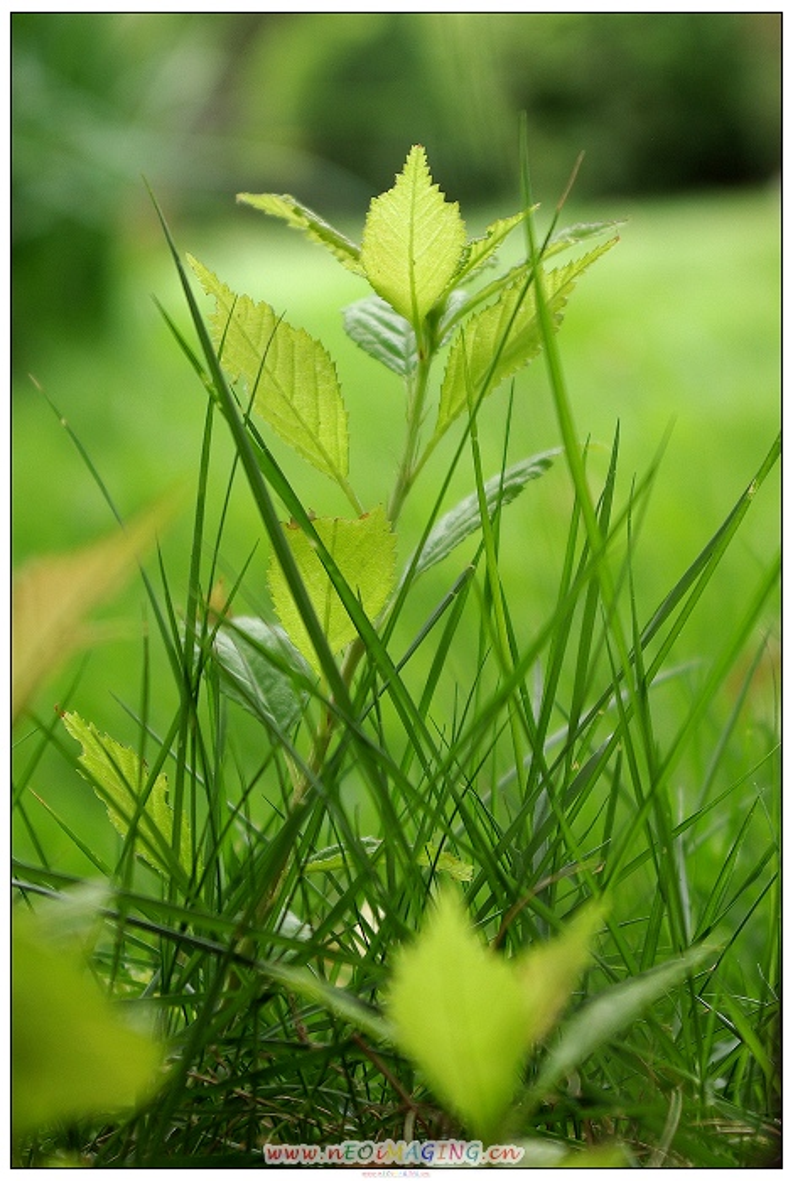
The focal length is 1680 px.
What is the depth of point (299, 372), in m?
0.301
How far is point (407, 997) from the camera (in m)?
0.243
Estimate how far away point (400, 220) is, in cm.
29.0
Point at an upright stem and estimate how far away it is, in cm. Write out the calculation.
Position in the image: (356, 643)
Edge pixels: (260, 922), (427, 345)
Apparent span = sqrt((427 - 260)^2 + (922 - 345)^2) = 601 px
Actual span: about 11.0 cm
Depth = focal length * actual span / apparent span = 1680 * 11.0 / 601 = 30.7 cm
